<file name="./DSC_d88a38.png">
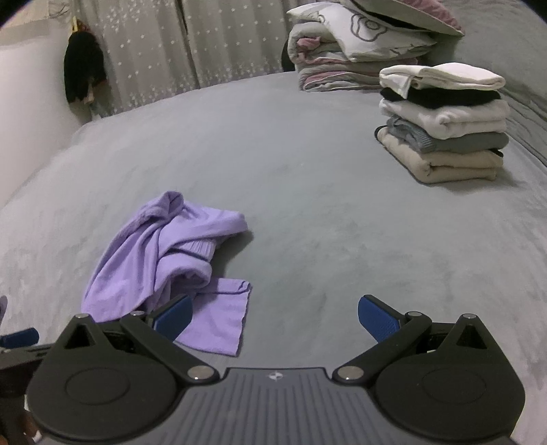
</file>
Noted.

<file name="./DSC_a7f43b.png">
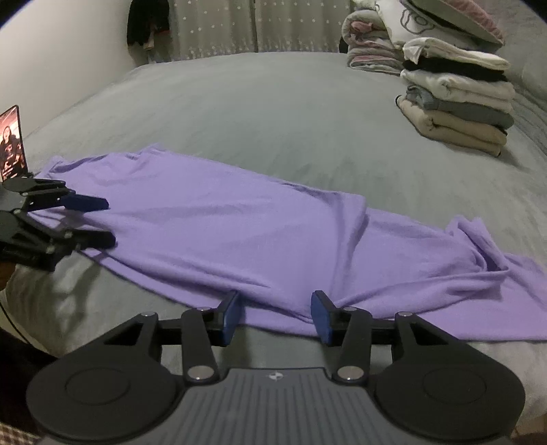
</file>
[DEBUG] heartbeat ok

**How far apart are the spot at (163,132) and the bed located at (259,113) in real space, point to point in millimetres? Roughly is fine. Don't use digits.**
One hundred seventy-six millimetres.

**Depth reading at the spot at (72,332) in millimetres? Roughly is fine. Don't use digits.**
One hundred forty-six millimetres.

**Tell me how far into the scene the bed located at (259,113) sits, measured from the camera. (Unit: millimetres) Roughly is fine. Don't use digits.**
Four hundred twenty millimetres.

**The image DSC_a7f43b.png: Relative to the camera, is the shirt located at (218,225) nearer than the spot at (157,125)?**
Yes.

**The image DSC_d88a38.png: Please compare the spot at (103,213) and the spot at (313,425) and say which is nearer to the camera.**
The spot at (313,425).

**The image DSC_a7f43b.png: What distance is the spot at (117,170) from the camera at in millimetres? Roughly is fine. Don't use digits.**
Three hundred five millimetres.

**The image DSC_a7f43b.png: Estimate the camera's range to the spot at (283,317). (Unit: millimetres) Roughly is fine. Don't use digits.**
One hundred fifty-seven millimetres.

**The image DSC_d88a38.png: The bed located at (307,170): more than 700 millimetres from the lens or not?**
No.

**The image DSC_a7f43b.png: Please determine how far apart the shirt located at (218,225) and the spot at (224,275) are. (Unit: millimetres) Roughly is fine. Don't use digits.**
Sixty millimetres.

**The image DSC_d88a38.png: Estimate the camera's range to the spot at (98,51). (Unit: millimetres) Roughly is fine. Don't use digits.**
One thousand five hundred seventy-three millimetres.

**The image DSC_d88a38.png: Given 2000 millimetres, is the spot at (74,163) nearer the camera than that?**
Yes.

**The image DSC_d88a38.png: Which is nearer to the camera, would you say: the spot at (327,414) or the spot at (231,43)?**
The spot at (327,414).

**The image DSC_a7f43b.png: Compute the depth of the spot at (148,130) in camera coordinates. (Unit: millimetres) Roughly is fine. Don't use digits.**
Four hundred twenty millimetres.

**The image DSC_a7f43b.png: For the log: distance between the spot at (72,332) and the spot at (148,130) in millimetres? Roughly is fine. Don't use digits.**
Four hundred two millimetres.

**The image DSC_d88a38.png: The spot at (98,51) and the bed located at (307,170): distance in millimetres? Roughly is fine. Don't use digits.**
Two thousand seven hundred eighty-three millimetres.

